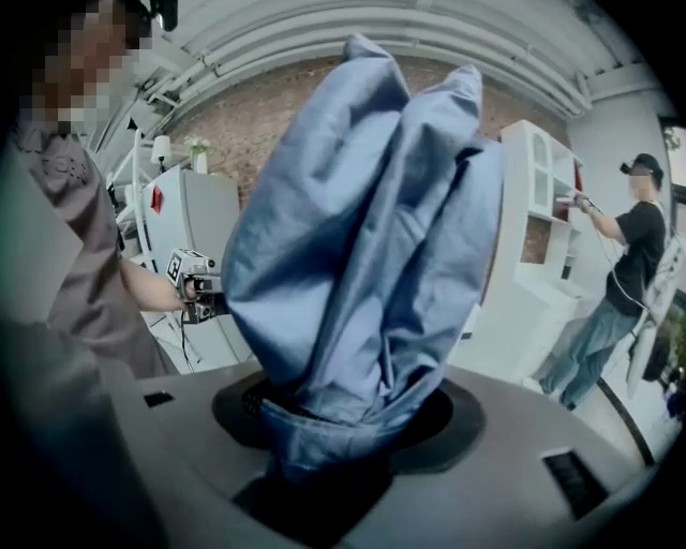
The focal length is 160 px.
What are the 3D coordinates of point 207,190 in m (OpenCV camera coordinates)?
(-0.913, -0.549, 0.804)

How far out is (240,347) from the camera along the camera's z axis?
1.165 m

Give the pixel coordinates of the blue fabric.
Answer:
(364, 247)

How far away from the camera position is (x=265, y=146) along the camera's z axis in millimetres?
1026

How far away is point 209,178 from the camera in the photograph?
0.796 meters

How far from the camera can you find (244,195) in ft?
3.880

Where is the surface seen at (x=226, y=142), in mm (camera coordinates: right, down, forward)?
(-1059, -1169, 1004)

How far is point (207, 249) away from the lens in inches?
34.39

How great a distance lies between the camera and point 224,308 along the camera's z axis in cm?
30.5

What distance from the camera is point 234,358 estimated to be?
3.524 feet

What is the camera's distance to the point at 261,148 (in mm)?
1033
